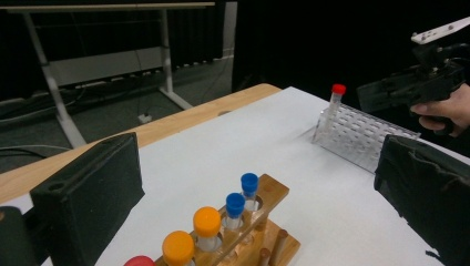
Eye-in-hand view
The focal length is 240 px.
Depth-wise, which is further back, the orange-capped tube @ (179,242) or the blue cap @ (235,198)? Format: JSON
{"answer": "blue cap"}

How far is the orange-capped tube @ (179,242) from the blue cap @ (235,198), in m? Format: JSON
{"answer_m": 0.059}

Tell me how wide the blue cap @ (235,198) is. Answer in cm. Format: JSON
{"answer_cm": 1.5}

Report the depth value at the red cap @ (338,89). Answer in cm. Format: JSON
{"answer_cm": 42.1}

